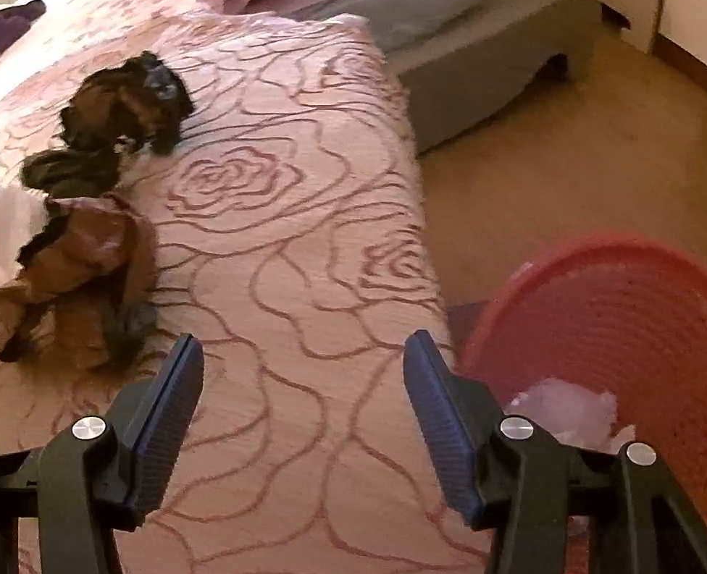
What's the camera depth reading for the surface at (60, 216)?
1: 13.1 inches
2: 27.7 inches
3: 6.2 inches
3
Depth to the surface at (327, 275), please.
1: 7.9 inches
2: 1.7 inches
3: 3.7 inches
1
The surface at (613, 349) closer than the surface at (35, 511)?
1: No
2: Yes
1
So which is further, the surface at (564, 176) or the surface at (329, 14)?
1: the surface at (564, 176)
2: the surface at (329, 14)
1
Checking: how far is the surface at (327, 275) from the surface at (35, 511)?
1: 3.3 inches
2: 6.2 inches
2
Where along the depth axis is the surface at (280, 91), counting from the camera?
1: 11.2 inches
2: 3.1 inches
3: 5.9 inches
1
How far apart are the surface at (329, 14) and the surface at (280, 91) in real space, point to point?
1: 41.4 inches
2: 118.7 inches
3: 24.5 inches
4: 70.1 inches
3
